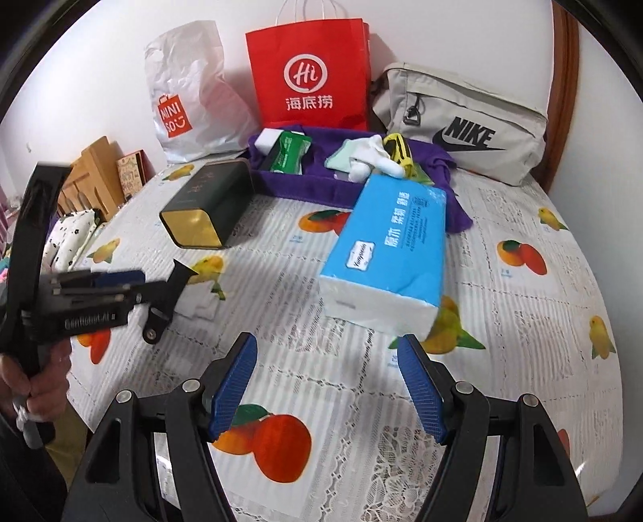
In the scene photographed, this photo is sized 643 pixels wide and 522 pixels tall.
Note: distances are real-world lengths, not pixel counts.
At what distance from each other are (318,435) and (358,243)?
0.145 metres

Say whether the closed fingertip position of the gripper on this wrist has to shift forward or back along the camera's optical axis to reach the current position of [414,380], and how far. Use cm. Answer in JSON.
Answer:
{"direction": "back", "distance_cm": 3.7}

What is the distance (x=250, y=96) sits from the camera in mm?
460

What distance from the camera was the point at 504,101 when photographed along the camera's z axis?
278 millimetres

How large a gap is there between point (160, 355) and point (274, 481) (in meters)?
0.154

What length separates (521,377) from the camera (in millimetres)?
153

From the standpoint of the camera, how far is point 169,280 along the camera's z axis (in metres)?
0.219

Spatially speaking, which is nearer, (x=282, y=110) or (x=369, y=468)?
(x=369, y=468)

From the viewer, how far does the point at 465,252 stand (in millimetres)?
250

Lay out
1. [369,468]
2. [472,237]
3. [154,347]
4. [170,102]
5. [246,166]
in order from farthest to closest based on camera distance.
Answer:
[170,102], [246,166], [472,237], [154,347], [369,468]

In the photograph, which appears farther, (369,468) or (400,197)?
(400,197)

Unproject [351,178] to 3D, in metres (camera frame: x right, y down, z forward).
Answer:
(0.031, -0.115, 0.286)

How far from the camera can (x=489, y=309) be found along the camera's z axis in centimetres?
20.2

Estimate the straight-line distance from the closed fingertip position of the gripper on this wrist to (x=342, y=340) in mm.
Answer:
70

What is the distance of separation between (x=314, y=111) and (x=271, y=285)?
383 mm

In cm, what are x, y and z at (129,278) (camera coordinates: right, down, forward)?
(-19.6, 0.5, 18.8)

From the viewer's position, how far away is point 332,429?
150 mm

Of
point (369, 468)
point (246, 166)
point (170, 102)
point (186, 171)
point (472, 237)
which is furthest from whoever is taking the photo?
point (186, 171)

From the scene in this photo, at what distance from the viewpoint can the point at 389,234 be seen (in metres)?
0.188

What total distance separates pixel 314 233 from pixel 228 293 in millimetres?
119

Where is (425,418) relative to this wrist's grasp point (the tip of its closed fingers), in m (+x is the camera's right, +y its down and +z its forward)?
(0.036, 0.018, -0.054)

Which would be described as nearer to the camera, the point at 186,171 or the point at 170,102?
the point at 170,102

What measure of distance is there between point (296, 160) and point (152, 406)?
38.0 centimetres

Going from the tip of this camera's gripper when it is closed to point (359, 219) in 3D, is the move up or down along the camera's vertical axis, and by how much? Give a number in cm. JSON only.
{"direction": "up", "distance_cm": 8.2}

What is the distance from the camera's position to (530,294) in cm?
20.6

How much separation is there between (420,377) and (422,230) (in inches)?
5.27

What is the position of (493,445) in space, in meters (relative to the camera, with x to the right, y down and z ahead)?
(0.128, 0.132, 0.122)
